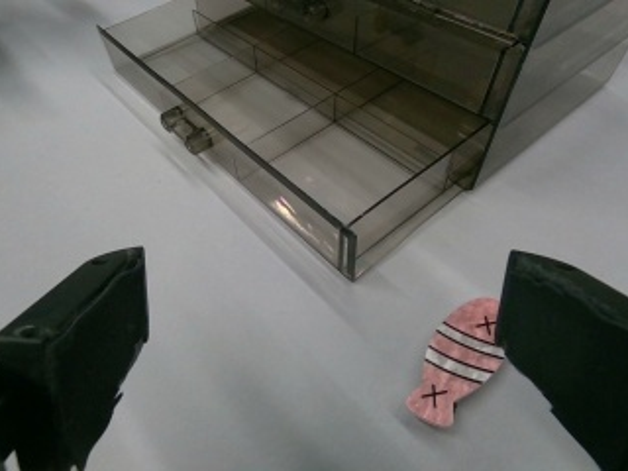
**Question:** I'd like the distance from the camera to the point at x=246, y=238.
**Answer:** 191 millimeters

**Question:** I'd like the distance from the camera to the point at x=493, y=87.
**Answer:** 170 millimeters

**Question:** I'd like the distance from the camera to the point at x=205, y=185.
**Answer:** 213 millimeters

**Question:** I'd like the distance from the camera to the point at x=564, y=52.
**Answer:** 179 millimeters

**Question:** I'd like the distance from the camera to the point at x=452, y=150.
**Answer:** 178 millimeters

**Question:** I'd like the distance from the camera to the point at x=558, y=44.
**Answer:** 169 millimeters

